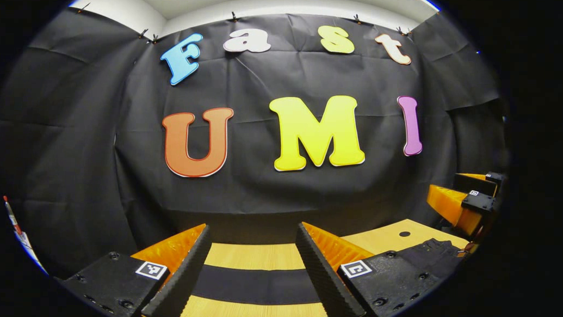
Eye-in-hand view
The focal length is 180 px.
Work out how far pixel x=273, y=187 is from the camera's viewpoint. 58.6 cm
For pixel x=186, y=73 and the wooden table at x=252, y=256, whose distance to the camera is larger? Pixel x=186, y=73
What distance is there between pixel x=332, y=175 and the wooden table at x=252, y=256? 42.4 cm
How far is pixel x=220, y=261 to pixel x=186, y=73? 88.1 cm
